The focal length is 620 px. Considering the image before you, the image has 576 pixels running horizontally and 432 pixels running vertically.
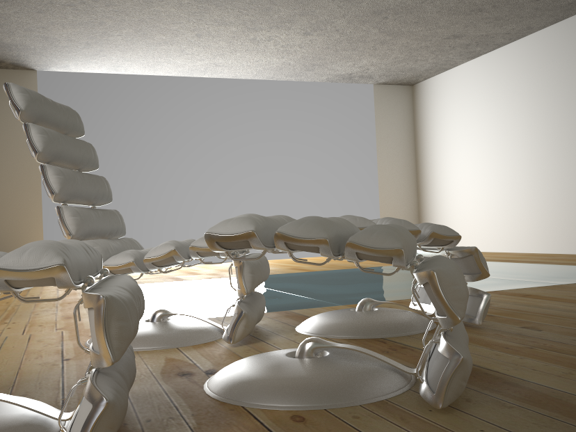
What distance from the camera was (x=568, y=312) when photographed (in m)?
2.57

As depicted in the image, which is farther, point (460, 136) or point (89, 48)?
point (460, 136)

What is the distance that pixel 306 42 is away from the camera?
6792 millimetres

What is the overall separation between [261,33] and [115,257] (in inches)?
187

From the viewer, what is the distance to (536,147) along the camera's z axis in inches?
273

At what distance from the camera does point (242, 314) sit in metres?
2.10

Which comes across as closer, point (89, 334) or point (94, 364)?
point (94, 364)

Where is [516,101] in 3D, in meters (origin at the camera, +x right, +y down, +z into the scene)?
(2.64, -1.32, 7.19)

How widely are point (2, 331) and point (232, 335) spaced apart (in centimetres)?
128

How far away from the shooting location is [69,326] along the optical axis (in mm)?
2803

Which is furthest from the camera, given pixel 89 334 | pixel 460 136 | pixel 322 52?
pixel 460 136

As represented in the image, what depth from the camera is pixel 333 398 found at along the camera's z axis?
54.0 inches

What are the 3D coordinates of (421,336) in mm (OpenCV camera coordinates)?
(469, 422, 2168)

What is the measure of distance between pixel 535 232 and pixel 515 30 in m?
2.23

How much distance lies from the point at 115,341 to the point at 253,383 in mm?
488

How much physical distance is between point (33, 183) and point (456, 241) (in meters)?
6.24

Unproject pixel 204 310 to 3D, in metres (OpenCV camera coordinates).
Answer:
(-0.43, 0.49, 3.16)

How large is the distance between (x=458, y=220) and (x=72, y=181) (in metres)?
6.77

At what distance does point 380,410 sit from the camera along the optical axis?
4.34ft

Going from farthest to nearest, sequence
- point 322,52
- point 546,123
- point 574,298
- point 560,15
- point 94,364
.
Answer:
point 322,52 → point 546,123 → point 560,15 → point 574,298 → point 94,364

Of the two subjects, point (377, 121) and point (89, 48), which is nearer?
point (89, 48)

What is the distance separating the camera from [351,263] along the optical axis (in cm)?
671

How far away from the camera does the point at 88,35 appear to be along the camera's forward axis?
6.20 m
